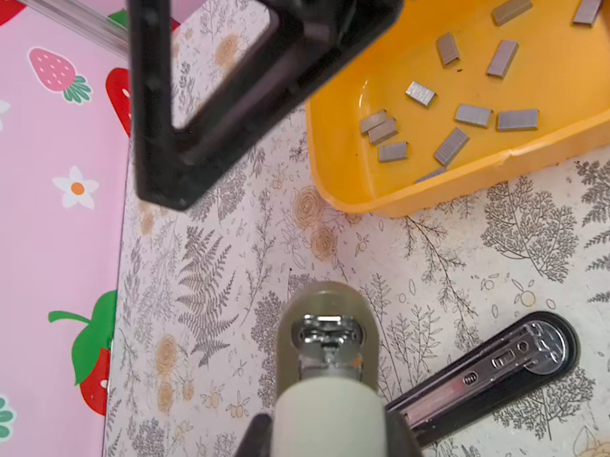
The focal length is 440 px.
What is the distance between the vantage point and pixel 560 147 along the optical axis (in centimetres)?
24.2

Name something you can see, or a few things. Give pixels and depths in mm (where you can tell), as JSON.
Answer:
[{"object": "yellow tray", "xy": [468, 185]}, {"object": "small white stapler", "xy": [325, 362], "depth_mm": 98}, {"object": "staples", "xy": [468, 114], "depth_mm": 324}]

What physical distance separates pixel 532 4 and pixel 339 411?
340 millimetres

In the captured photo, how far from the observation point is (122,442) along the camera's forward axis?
541 mm

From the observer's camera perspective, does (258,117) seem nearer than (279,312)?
Yes

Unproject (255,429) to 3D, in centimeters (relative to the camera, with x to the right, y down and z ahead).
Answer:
(-0.9, 3.6, 9.1)

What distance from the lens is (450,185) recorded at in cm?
28.3

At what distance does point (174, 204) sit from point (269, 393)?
0.321 metres

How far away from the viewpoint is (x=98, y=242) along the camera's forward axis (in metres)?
0.665

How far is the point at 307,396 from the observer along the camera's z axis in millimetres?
84

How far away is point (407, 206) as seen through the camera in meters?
0.315

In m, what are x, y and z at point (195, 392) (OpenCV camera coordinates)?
(-0.110, 0.153, 0.477)

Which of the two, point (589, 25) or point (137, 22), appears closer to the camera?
point (137, 22)

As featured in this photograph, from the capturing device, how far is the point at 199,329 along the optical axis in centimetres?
49.5

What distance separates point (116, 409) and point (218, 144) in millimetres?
537

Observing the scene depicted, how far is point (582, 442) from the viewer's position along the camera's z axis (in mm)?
252

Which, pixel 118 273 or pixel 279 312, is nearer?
pixel 279 312

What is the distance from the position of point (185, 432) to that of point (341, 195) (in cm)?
29.3
